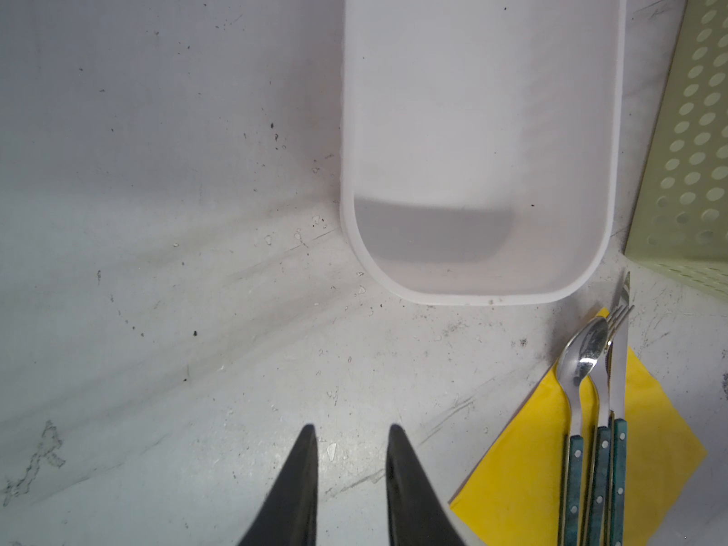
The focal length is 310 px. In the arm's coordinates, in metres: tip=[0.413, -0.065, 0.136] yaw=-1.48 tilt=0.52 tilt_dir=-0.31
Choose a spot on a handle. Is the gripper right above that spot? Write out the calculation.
Handle: pixel (598, 492)
Spot straight below the gripper: (313, 351)
Offset right in the image ≈ 0.241 m
Offset up in the image ≈ -0.127 m
Image right, in the arm's axes = (cos(yaw), sin(yaw)) = (cos(-1.48), sin(-1.48)) = (0.091, -0.996)
Image up, in the arm's axes = (-sin(yaw), cos(yaw)) = (0.996, 0.091)
Move = offset right · image right + offset up · image up = 0.241 · (0.091, -0.996) + (-0.127) · (0.996, 0.091) = (-0.105, -0.252) m
Target = tip + move = (0.413, -0.065) + (-0.105, -0.252) = (0.308, -0.317) m
Length of the move = √((-0.105)² + (-0.252)²) = 0.273 m
Lined up (within 0.02 m)? 0.273 ≥ 0.02, so no
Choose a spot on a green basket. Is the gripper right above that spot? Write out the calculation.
Green basket: pixel (716, 217)
Spot straight below the gripper: (313, 351)
Offset right in the image ≈ 0.275 m
Offset up in the image ≈ 0.084 m
Image right, in the arm's axes = (cos(yaw), sin(yaw)) = (cos(-1.48), sin(-1.48)) = (0.091, -0.996)
Image up, in the arm's axes = (-sin(yaw), cos(yaw)) = (0.996, 0.091)
Move = offset right · image right + offset up · image up = 0.275 · (0.091, -0.996) + 0.084 · (0.996, 0.091) = (0.109, -0.266) m
Target = tip + move = (0.413, -0.065) + (0.109, -0.266) = (0.522, -0.331) m
Length of the move = √(0.109² + (-0.266)²) = 0.287 m
Lined up (within 0.02 m)? 0.287 ≥ 0.02, so no
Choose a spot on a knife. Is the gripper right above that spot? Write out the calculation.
Knife: pixel (619, 342)
Spot straight below the gripper: (313, 351)
Offset right in the image ≈ 0.271 m
Offset up in the image ≈ -0.010 m, after correcting for the viewing angle (in raw pixels, the point is above the landing spot)
Image right, in the arm's axes = (cos(yaw), sin(yaw)) = (cos(-1.48), sin(-1.48)) = (0.091, -0.996)
Image up, in the arm's axes = (-sin(yaw), cos(yaw)) = (0.996, 0.091)
Move = offset right · image right + offset up · image up = 0.271 · (0.091, -0.996) + (-0.010) · (0.996, 0.091) = (0.015, -0.271) m
Target = tip + move = (0.413, -0.065) + (0.015, -0.271) = (0.428, -0.336) m
Length of the move = √(0.015² + (-0.271)²) = 0.271 m
Lined up (within 0.02 m)? 0.271 ≥ 0.02, so no
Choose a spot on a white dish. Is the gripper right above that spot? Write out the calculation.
White dish: pixel (482, 105)
Spot straight below the gripper: (313, 351)
Offset right in the image ≈ 0.125 m
Offset up in the image ≈ 0.165 m
Image right, in the arm's axes = (cos(yaw), sin(yaw)) = (cos(-1.48), sin(-1.48)) = (0.091, -0.996)
Image up, in the arm's axes = (-sin(yaw), cos(yaw)) = (0.996, 0.091)
Move = offset right · image right + offset up · image up = 0.125 · (0.091, -0.996) + 0.165 · (0.996, 0.091) = (0.176, -0.109) m
Target = tip + move = (0.413, -0.065) + (0.176, -0.109) = (0.589, -0.174) m
Length of the move = √(0.176² + (-0.109)²) = 0.207 m
Lined up (within 0.02 m)? 0.207 ≥ 0.02, so no
